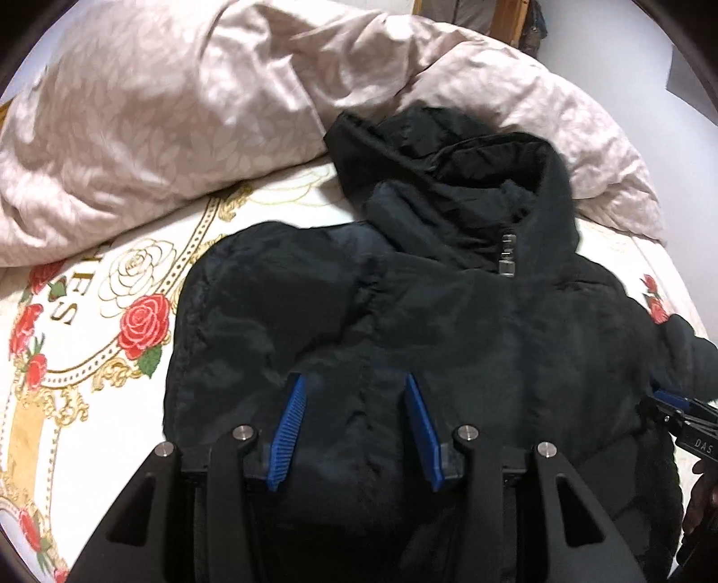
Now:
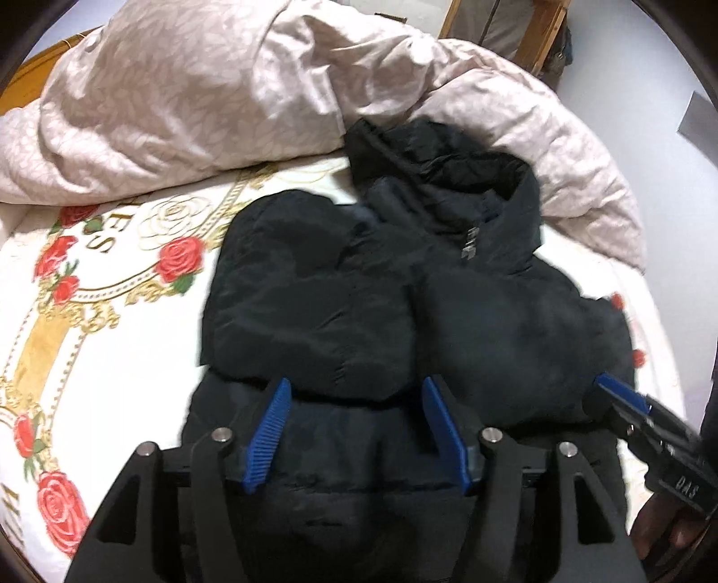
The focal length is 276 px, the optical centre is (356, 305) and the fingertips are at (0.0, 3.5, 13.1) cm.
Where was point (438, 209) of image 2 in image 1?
[461, 215]
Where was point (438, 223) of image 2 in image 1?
[465, 235]
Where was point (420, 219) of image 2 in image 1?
[440, 232]
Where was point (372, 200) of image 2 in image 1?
[373, 215]
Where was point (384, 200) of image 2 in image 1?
[389, 213]
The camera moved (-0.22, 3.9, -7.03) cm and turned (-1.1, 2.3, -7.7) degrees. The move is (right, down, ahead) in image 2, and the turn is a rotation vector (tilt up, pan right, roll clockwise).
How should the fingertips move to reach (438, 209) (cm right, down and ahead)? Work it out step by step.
Same point in image 1: (461, 215)
Lens distortion: too large to triangulate
Estimated depth: about 28.6 cm
Right of the camera: about 9.2 cm
Down from the camera: about -10.8 cm
Offset = (right, down, depth) - fingertips = (9.2, -10.8, 28.6) - (0.0, 3.5, 13.1) = (9.2, -14.3, 15.5) cm
Would closing now pinch that exact spot? no
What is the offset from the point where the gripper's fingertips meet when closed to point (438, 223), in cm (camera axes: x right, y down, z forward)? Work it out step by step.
Same point in image 1: (465, 235)
Lens distortion: small
Without the rotation = (465, 235) rotated by (1.1, -2.3, 7.7) degrees = (461, 245)
Disparity in x = 461 - 438 = 23 px
Pixels from centre = 461 - 356 = 105 px
Depth = (focal length * move right - pixels from centre * move ahead) / disparity = (276 * (-0.22) - 105 * (-7.03)) / 23 = (-60.72 - (-738.15)) / 23 = 677.43 / 23 = 29.5 cm
Right of the camera: about 9.3 cm
Down from the camera: about -9.4 cm
Offset = (right, down, depth) - fingertips = (9.3, -9.4, 29.5) - (0.0, 3.5, 13.1) = (9.3, -12.9, 16.4) cm
Would closing now pinch that exact spot? no
